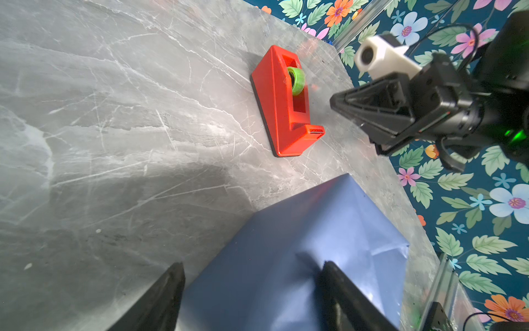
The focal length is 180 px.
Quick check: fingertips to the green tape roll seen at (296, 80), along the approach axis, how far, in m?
Roughly 0.241 meters ahead of the tips.
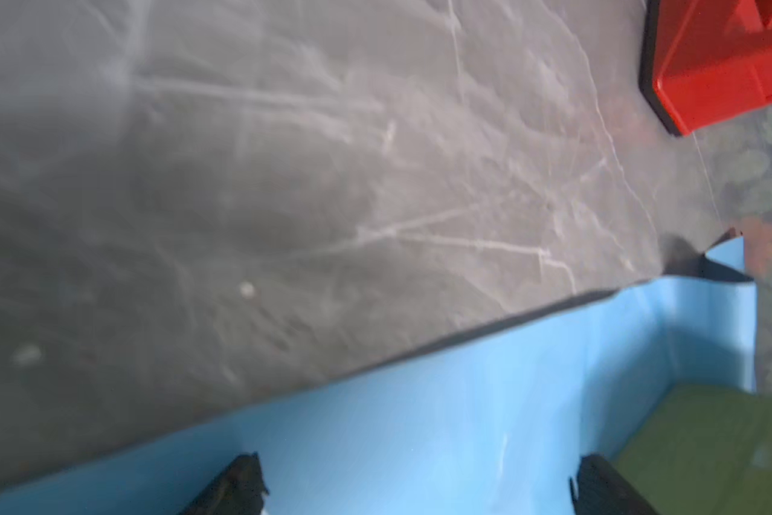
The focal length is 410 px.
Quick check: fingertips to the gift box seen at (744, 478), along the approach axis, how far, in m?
Roughly 0.040 meters ahead of the tips.
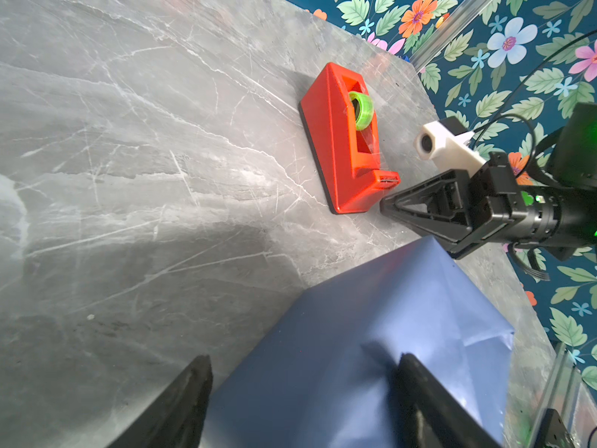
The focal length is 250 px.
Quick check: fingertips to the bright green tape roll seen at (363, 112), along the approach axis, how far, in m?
Roughly 0.237 meters ahead of the tips.
